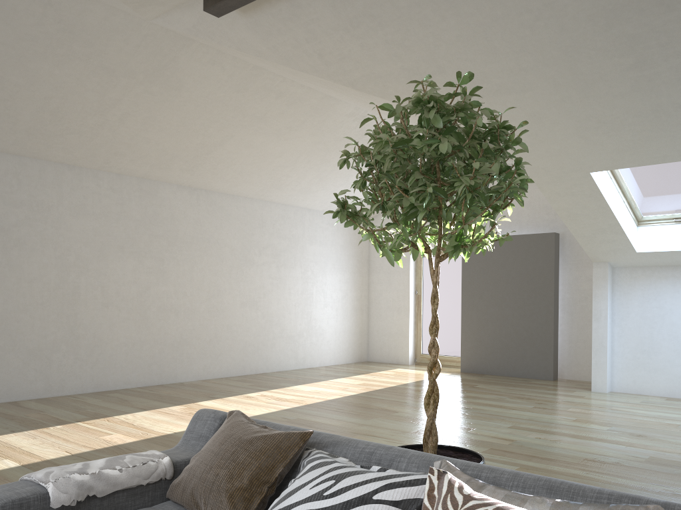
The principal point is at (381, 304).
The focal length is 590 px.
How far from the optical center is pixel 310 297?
33.7ft

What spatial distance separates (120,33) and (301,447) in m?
4.98

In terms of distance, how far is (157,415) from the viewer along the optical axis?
592cm

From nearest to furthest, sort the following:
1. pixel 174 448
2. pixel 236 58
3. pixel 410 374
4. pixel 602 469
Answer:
1. pixel 174 448
2. pixel 602 469
3. pixel 236 58
4. pixel 410 374

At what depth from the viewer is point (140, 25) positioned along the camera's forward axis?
537 cm

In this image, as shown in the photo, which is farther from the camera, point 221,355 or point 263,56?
point 221,355

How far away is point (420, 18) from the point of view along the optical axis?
4541 mm

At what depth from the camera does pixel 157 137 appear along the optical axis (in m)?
7.06

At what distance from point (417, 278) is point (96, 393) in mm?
5858

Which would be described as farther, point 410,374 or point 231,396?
point 410,374

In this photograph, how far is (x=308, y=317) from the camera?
10.3 meters

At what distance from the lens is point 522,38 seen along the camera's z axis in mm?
4490

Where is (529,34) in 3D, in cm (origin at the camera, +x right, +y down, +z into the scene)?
(111, -203, 444)

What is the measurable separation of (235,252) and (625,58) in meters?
6.21

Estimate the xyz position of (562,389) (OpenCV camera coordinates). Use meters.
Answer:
(2.46, 1.16, 8.01)

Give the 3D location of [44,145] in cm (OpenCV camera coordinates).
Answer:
(-377, -178, 659)

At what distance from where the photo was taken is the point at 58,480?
6.30 ft

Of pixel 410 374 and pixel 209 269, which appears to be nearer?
pixel 209 269

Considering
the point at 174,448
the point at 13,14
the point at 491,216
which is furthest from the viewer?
the point at 13,14

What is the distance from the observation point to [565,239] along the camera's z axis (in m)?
9.11

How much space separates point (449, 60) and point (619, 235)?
130 inches

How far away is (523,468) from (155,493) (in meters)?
2.72

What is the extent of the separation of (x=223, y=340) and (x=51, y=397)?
2.50m
